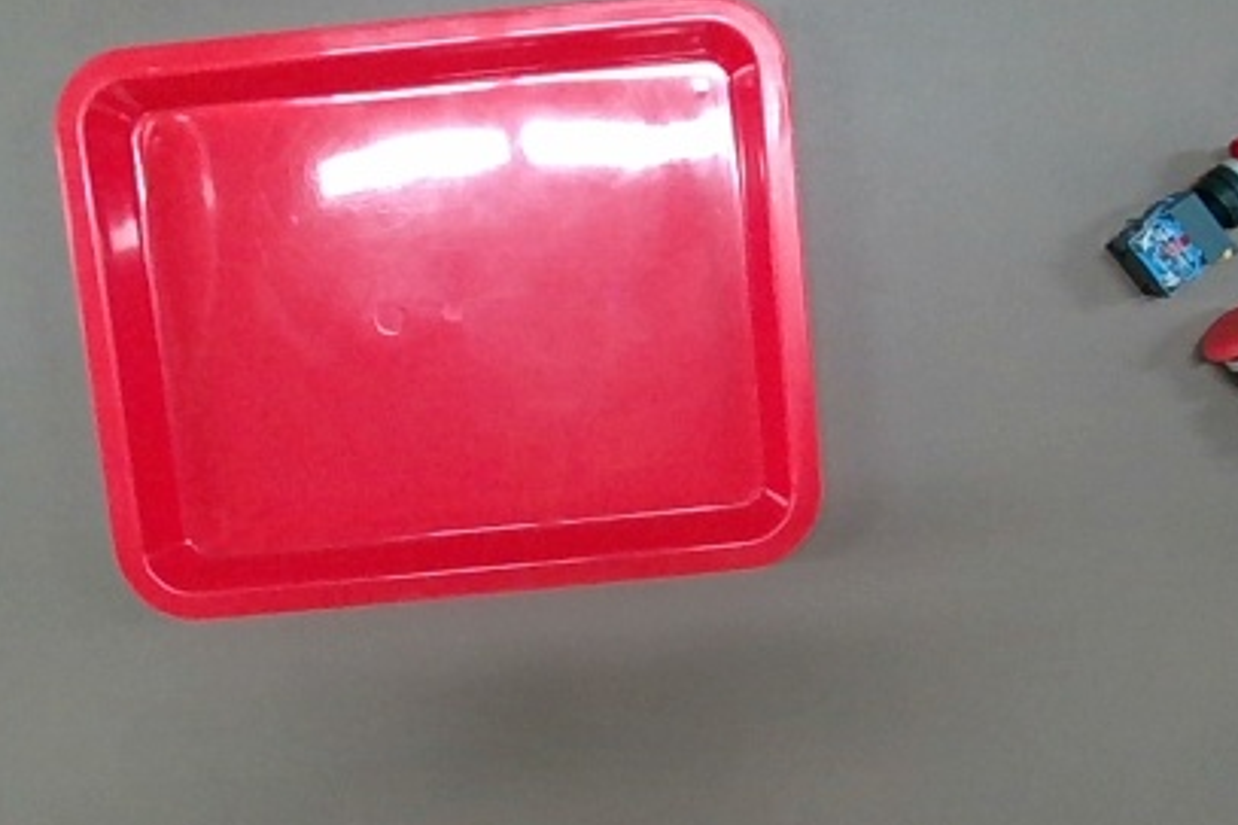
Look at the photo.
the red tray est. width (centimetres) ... 33
